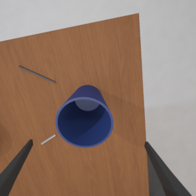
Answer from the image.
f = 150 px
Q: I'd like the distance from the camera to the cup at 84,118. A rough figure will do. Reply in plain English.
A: The camera is 27 centimeters from the cup at 84,118.
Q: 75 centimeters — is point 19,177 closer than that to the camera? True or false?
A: true
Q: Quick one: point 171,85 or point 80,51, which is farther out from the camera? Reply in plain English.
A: Point 171,85 is further.
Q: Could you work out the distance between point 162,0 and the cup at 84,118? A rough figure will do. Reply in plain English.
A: They're about 115 centimeters apart.
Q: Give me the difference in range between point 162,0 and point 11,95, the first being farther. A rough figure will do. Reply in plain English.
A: The gap is 77 centimeters.
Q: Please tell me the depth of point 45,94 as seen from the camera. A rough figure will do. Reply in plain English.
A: Close to 28 centimeters.
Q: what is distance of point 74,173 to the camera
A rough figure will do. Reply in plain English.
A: Somewhere near 35 centimeters.
